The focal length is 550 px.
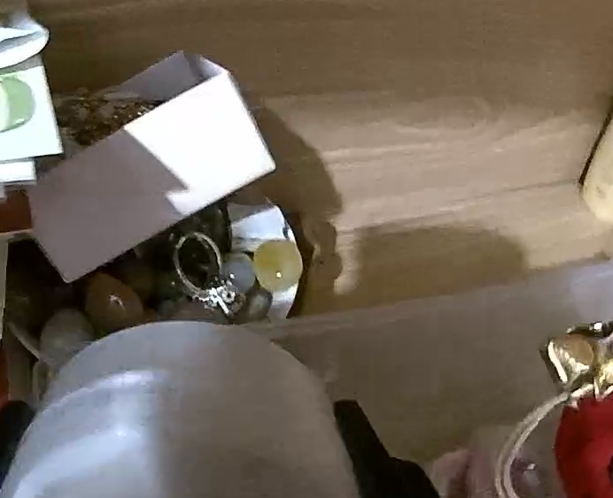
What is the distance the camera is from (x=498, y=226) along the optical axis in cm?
32.4

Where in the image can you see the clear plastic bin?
(449, 320)

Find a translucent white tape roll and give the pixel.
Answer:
(184,488)

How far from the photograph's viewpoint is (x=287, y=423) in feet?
0.263

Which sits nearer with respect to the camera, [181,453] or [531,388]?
[181,453]

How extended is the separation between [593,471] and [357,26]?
191mm

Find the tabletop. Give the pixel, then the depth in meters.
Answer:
[405, 141], 0.281 meters

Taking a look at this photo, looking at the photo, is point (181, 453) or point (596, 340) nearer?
point (181, 453)

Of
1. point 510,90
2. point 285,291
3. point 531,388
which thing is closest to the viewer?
point 285,291

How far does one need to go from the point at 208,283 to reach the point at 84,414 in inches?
4.02

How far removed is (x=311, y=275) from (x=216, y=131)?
0.424 ft

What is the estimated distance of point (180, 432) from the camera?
0.069m

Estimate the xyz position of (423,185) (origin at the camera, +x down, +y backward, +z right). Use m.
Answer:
(-0.036, -0.309, 0.068)

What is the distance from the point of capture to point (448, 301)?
0.546ft

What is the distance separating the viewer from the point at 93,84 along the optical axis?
0.619 ft

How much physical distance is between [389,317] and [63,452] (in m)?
0.109

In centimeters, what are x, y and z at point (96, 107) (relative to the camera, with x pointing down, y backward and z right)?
(-5.0, -17.3, -7.0)

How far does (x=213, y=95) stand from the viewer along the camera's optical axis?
0.462ft

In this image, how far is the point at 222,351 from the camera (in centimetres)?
8.6

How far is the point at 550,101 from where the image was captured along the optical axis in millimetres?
306
